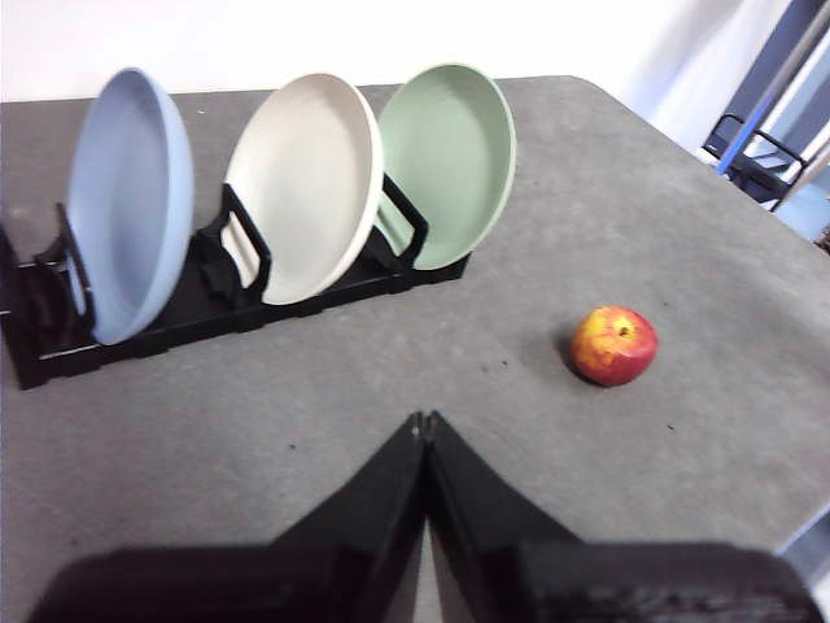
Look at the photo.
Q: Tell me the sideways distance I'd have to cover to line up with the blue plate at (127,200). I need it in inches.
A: left: 9.2
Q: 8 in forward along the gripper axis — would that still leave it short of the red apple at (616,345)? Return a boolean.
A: True
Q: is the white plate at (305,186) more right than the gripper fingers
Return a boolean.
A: False
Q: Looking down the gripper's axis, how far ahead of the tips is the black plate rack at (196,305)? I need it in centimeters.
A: 36.8
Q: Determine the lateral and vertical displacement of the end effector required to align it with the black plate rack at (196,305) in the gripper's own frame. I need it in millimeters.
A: left: 198 and down: 103
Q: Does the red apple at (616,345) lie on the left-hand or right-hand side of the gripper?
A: right
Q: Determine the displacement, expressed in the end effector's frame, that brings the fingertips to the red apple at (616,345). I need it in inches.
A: right: 6.7, down: 5.5 and forward: 14.5
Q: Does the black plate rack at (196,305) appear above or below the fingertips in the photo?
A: Above
